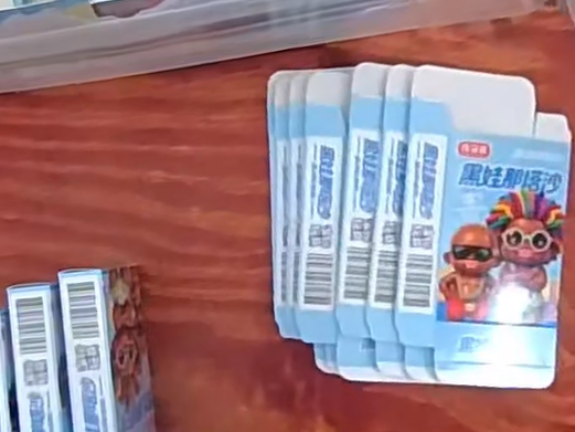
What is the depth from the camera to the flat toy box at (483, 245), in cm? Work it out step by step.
Edges: (491, 73), (470, 386)
Real size across the line of sight ≈ 15.1 cm
Apparent size = sqrt((491 - 470)^2 + (386 - 73)^2) = 314 px
Focal length ≈ 670 px
Distance = focal length * real size / apparent size = 670 * 15.1 / 314 = 32.2 cm
